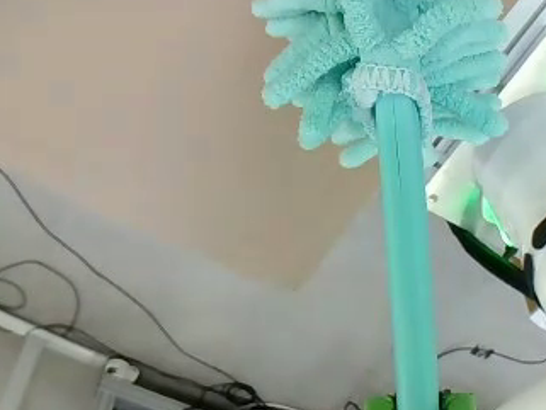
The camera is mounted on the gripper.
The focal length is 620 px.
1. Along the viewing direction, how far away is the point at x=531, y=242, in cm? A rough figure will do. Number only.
47
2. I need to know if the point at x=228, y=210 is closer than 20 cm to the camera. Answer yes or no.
No.
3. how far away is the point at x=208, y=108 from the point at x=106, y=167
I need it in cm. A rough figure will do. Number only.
11
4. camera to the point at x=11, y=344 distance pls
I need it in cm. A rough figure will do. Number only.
197
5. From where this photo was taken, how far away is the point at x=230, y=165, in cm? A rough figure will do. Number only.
50
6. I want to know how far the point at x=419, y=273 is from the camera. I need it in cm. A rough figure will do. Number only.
13
